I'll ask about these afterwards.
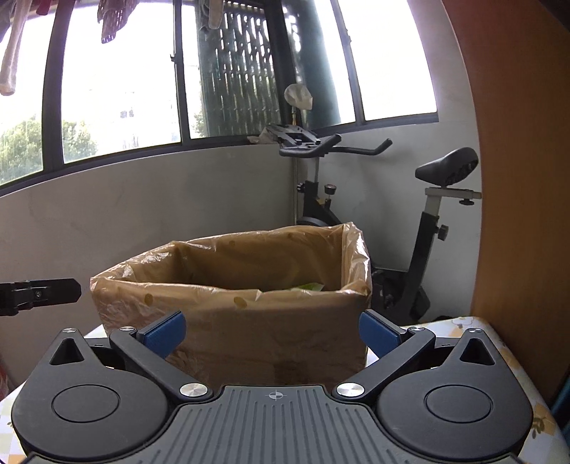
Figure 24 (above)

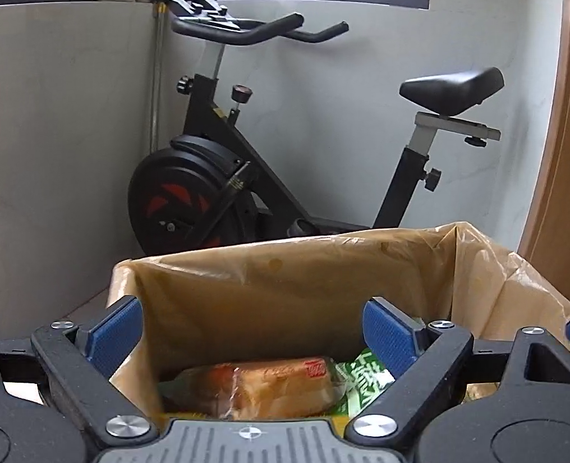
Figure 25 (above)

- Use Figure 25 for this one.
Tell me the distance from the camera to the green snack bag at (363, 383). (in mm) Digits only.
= 292
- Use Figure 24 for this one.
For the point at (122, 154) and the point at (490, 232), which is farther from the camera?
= point at (122, 154)
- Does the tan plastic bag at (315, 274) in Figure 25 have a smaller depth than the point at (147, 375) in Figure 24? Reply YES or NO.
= NO
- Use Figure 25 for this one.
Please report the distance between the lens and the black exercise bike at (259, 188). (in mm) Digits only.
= 1137
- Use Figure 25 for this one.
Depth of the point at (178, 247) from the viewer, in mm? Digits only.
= 1263
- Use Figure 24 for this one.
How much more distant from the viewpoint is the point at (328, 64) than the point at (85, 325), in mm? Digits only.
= 430
